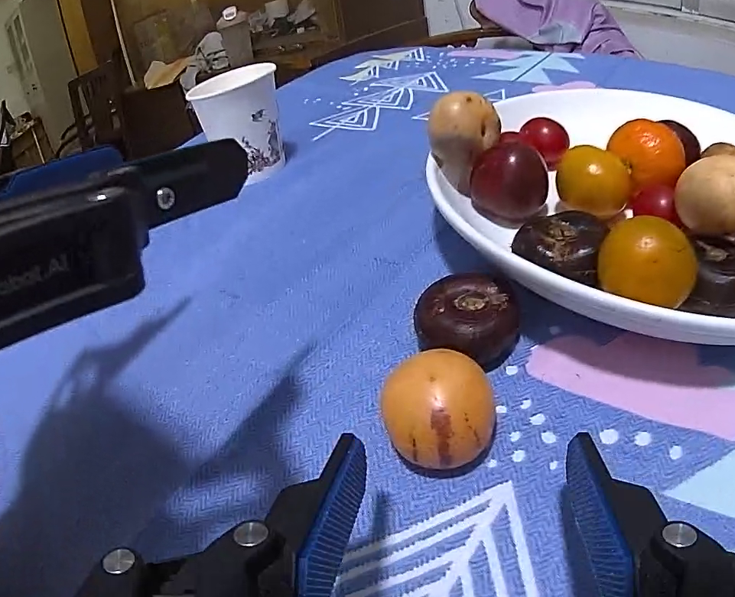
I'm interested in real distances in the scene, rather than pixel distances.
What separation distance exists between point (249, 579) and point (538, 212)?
218mm

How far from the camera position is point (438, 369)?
0.145 metres

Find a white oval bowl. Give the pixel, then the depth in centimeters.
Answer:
(618, 108), 28.8 centimeters

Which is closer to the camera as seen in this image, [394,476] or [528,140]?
[394,476]

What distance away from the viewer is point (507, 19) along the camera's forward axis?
95.1 cm

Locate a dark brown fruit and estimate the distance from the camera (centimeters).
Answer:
[465,316], 17.2 centimeters

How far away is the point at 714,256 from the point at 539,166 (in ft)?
0.308

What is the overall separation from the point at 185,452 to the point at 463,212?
6.55 inches

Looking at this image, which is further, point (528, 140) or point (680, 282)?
point (528, 140)

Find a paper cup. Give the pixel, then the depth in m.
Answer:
(239, 117), 0.320 m

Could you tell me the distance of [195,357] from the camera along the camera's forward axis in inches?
8.68

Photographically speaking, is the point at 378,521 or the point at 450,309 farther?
the point at 450,309

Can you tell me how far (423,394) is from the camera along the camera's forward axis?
14.1cm

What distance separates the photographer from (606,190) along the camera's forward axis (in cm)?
19.7

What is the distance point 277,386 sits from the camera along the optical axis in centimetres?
19.5

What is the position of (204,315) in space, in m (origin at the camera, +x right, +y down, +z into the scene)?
(-0.088, 0.008, 0.244)

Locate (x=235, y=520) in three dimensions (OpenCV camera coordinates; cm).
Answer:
(-5.1, 7.7, 15.2)

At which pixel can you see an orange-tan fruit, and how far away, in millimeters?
(437, 410), 137 millimeters

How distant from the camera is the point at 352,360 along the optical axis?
0.197 metres

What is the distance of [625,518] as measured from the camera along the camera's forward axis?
0.073 m
